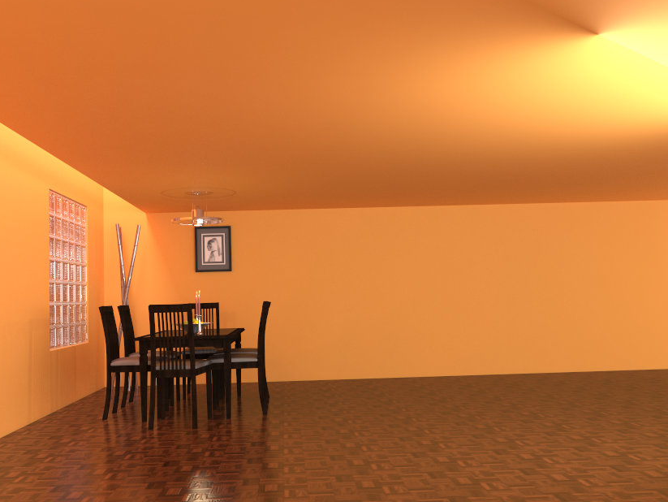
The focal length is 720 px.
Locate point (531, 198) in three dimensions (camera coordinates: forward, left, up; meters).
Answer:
(7.05, -1.90, 0.51)

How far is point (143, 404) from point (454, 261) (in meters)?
3.64

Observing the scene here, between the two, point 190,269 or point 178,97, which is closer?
point 178,97

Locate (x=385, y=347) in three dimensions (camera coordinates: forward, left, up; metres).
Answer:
(7.23, -0.52, -0.96)

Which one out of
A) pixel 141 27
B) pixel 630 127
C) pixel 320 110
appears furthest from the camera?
pixel 630 127

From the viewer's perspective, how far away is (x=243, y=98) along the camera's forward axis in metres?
3.22

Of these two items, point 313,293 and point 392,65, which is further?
point 313,293

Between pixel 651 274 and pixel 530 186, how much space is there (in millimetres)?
2132

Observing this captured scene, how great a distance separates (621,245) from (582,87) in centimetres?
464

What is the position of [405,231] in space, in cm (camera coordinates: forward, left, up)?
(733, -72, 19)

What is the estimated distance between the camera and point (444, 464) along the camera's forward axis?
3.48 metres

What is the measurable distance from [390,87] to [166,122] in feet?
3.85

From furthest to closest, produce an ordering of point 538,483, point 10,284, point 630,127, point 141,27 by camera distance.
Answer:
point 10,284 → point 630,127 → point 538,483 → point 141,27

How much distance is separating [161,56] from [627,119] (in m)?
2.55

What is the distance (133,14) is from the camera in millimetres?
2231

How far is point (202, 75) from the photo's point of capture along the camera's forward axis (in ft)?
9.42

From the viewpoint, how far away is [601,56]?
2837 mm

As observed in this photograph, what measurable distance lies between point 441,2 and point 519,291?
5.47 meters

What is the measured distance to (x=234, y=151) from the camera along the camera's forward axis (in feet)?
14.3

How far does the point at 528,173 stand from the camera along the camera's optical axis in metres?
5.55

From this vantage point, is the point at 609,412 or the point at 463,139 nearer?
the point at 463,139

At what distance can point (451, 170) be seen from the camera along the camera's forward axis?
532cm

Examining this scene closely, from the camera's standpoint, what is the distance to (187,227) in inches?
283
